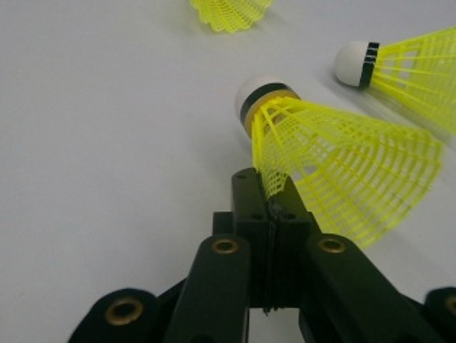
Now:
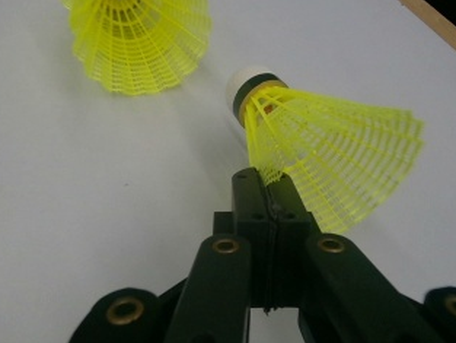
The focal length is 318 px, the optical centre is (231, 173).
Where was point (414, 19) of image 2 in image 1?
out of view
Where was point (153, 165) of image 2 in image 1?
hidden
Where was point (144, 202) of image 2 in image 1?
hidden
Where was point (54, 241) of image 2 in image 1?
[240, 146]
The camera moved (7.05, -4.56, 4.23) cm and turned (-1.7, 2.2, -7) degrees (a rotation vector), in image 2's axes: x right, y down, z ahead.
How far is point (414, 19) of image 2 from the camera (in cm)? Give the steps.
Match in image 1: out of view, so can't triangulate
Estimated depth ≈ 29.8 cm
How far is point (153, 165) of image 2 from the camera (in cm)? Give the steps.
Match in image 1: hidden, so can't triangulate
Estimated depth ≈ 15.2 cm
